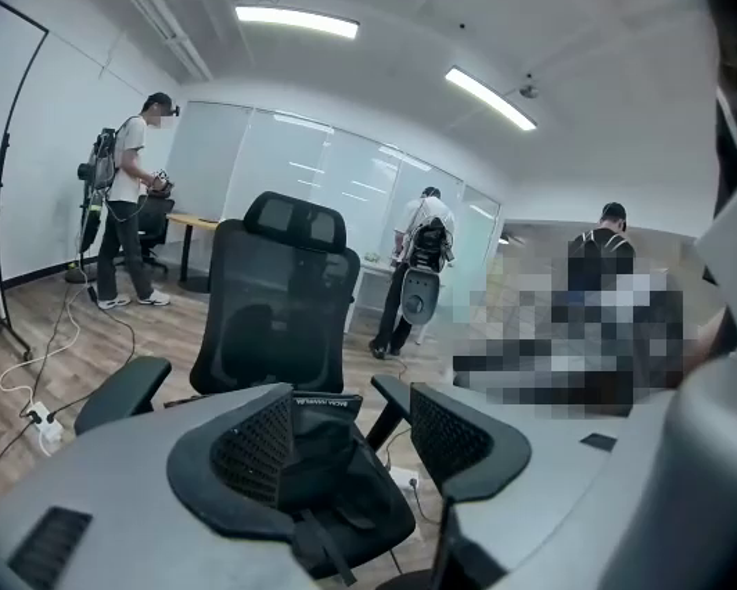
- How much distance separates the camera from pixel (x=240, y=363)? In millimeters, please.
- 564 mm
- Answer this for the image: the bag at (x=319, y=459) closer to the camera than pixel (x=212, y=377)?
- yes
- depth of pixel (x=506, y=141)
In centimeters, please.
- 299.3 cm
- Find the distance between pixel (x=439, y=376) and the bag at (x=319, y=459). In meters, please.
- 1.845 m
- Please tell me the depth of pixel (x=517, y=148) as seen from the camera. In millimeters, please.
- 3066 mm
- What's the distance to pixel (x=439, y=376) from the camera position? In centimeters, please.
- 192.9 cm
